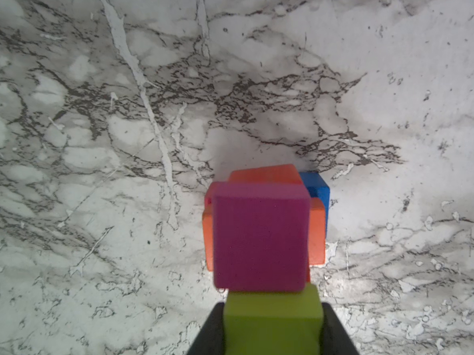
Prompt: If y coordinates were measured upward from the bottom edge of the photo, which of the magenta block at column 260, row 238 or the lime block at column 272, row 346 would have the larger y?
Response: the magenta block

Prompt: Viewing this photo on a small screen that starts at the top and scrolls down, which of the lime block at column 272, row 346 or the magenta block at column 260, row 238 comes into view last?
Response: the lime block

